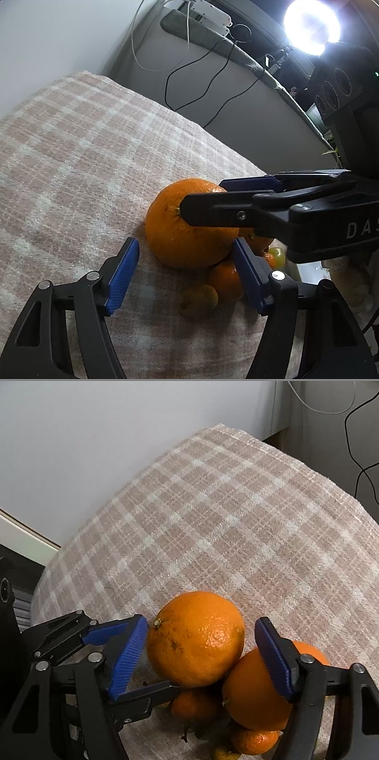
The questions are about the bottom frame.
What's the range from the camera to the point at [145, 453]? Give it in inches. 10 inches
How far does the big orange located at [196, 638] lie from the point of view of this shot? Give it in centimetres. 11 centimetres
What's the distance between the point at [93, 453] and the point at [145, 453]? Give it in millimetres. 83 millimetres
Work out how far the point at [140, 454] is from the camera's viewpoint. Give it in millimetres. 256 millimetres
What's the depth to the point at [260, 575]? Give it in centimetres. 17 centimetres
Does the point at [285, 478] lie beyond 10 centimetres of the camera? yes
